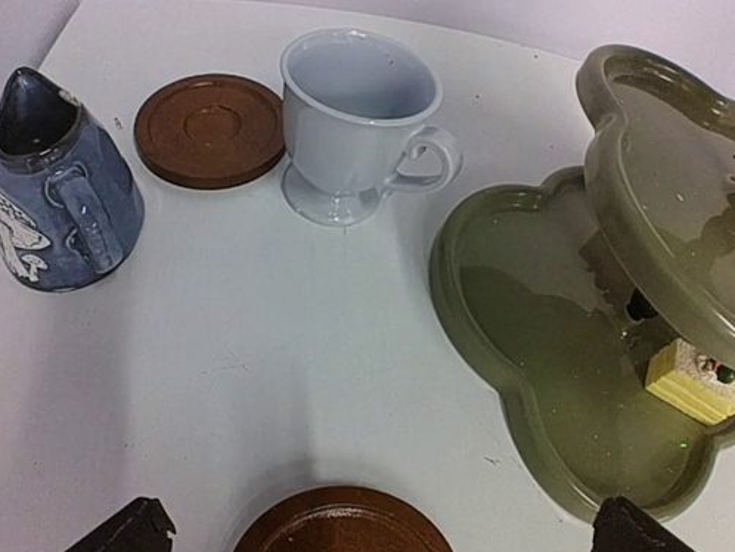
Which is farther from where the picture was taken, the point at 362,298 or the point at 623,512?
the point at 362,298

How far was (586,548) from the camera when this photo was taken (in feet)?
0.758

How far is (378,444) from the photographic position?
0.798 ft

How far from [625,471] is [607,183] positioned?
0.183m

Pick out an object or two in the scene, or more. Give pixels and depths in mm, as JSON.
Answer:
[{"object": "yellow cake", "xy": [694, 380], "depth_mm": 266}, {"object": "white mug", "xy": [357, 118], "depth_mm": 229}, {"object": "olive three-tier stand", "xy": [561, 313], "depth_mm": 309}, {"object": "blue-grey pot", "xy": [59, 195], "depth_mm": 201}]

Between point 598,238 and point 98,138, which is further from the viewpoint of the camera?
point 598,238

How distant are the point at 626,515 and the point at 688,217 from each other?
162 mm

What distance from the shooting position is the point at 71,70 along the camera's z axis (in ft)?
1.114

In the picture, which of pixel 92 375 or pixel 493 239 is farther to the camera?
pixel 493 239

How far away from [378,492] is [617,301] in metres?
0.215

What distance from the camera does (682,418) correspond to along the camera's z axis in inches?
11.20

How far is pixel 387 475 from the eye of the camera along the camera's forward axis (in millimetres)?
235

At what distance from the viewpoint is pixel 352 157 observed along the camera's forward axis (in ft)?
0.833

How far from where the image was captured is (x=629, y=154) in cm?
20.6

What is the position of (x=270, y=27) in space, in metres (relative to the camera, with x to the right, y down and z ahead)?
(-0.090, -0.229, 0.418)

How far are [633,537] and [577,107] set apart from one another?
1.565 ft

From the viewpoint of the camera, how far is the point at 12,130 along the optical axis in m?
0.210

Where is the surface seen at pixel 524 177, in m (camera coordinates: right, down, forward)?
(0.124, -0.078, 0.378)
